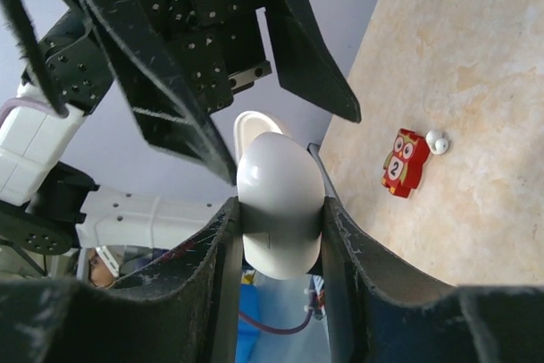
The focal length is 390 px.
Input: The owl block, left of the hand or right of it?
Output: right
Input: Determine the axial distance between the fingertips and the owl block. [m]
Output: 0.186
